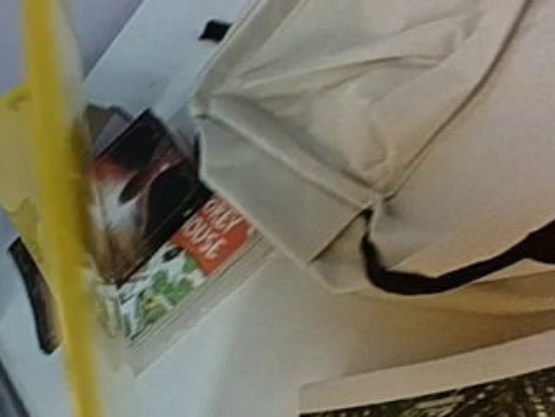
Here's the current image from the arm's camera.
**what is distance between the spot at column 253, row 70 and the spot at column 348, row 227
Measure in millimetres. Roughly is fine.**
distance from the spot at column 253, row 70 to the spot at column 348, row 227 is roughly 166 mm

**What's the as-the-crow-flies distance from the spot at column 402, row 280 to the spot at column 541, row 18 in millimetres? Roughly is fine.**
The spot at column 541, row 18 lies at a distance from the spot at column 402, row 280 of about 198 mm.

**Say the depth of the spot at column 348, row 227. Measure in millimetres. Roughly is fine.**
The z-distance from the camera to the spot at column 348, row 227 is 401 mm.

